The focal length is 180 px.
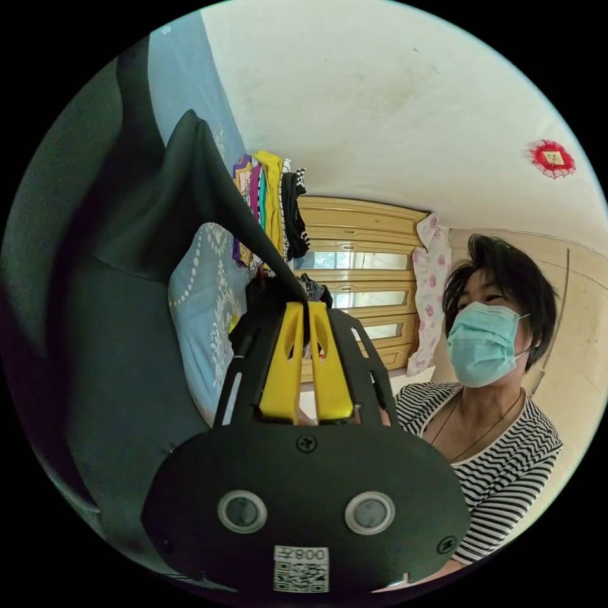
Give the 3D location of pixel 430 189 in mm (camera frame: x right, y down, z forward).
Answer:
(912, -883, 931)

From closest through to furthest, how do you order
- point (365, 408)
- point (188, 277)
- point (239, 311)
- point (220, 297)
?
point (365, 408) < point (188, 277) < point (220, 297) < point (239, 311)

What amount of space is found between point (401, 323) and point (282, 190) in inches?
77.92

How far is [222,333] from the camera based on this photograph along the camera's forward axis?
17.65 inches

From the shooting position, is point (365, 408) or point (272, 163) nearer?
point (365, 408)

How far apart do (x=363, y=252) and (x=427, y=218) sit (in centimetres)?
87.5

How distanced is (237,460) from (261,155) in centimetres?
67.1

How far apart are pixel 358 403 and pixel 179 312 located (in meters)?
0.28

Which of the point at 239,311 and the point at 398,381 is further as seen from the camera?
the point at 398,381

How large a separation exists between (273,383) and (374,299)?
188.8 cm

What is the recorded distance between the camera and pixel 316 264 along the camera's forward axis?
5.190 feet

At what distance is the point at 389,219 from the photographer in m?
1.48

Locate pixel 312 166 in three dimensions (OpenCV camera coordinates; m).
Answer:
(0.039, -0.801, 0.802)

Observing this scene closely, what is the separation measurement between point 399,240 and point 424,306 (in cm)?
78.8

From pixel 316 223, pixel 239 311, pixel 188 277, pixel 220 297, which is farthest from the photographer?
pixel 316 223

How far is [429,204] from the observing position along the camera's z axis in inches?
50.00

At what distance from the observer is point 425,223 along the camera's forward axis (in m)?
1.50

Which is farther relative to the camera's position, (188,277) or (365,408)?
(188,277)

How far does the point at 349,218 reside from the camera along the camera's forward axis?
4.697 ft

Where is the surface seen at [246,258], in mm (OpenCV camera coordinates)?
(-195, -172, 560)

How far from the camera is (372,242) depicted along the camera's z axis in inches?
60.51

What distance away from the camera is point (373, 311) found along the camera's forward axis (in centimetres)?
184.2

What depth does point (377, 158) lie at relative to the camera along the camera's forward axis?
0.65 m
